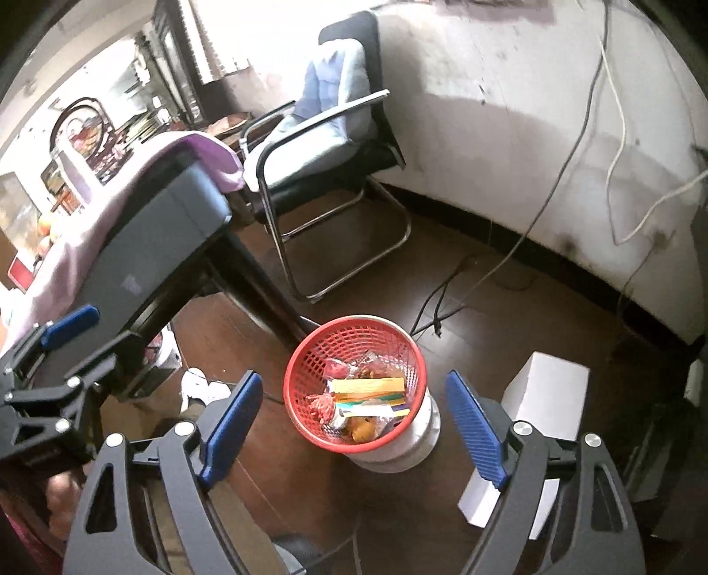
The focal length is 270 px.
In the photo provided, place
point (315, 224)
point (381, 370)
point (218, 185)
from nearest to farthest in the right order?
point (218, 185) → point (381, 370) → point (315, 224)

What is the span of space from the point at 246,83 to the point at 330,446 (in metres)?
1.858

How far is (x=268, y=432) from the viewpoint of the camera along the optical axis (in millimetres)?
782

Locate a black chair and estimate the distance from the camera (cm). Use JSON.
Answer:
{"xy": [336, 146], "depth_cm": 65.1}

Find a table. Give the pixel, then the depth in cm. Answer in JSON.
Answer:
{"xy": [146, 247], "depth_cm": 21.5}

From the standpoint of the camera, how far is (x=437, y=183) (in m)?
0.951

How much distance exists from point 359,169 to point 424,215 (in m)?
0.485

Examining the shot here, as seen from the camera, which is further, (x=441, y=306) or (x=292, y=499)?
(x=441, y=306)

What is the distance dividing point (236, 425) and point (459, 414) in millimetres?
83

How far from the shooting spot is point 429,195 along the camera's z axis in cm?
103.2

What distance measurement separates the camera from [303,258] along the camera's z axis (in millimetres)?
1190

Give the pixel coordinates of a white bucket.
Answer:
(416, 447)

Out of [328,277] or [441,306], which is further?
[328,277]

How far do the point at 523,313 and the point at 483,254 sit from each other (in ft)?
0.937

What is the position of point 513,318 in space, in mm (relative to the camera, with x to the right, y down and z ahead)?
(516, 56, 799)

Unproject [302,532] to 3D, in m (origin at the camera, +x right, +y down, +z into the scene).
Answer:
(-0.161, 0.684, 0.579)

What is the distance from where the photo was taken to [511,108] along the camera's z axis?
0.508 metres

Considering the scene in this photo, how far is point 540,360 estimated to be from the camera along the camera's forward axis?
431mm

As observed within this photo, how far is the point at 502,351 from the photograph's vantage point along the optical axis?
75.3cm

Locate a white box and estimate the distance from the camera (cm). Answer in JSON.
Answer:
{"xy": [544, 398], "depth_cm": 38.9}

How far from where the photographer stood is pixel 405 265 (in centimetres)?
101.8
